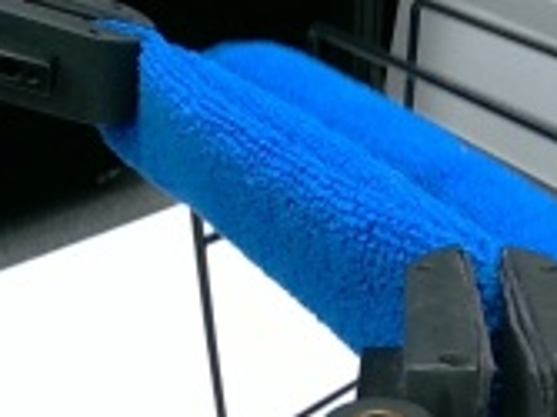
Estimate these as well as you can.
[INFO] d(the surface at x=155, y=341, the towel at x=348, y=175): 40.1 centimetres.
[INFO] d(the surface at x=225, y=245, the surface at x=345, y=205): 47.9 centimetres.
[INFO] d(the surface at x=11, y=61, the surface at x=198, y=31): 144.8 centimetres.
[INFO] d(the surface at x=401, y=198, the surface at x=251, y=415): 35.7 centimetres.
[INFO] the towel at x=348, y=175 depth (from camera): 13.2 centimetres.
[INFO] the surface at x=11, y=61 observed depth: 18.7 centimetres.
